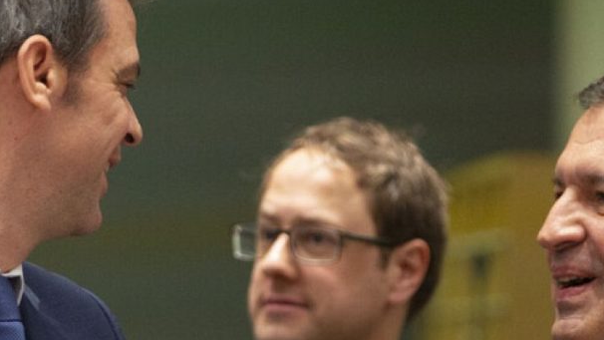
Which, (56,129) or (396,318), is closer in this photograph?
(56,129)

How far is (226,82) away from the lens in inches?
664

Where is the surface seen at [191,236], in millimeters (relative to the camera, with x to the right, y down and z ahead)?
(-607, 368, 17372)

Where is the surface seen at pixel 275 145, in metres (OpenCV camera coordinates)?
(-0.14, -0.14, 17.23)

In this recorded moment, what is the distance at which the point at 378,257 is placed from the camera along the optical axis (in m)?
7.42

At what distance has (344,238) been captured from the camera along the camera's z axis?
7315 mm

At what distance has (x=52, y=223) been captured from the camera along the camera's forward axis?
4.82 m

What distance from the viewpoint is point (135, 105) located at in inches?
644

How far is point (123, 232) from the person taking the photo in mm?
16848

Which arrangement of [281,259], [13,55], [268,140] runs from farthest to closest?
[268,140]
[281,259]
[13,55]

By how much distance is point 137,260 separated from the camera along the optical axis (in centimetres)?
1689

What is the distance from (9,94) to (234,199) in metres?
12.6

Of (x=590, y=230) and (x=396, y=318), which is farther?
(x=396, y=318)

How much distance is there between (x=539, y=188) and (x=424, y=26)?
4.13 meters

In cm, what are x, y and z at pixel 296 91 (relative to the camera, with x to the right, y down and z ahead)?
(-3, -43, 1729)

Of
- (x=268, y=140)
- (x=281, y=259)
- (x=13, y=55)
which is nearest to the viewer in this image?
(x=13, y=55)

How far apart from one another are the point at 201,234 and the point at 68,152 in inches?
497

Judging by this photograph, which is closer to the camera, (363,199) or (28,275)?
(28,275)

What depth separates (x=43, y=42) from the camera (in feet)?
15.5

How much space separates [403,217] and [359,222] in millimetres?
179

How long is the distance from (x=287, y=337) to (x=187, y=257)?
10.2 metres

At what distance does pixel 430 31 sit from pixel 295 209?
400 inches

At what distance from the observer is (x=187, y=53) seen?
16725 millimetres
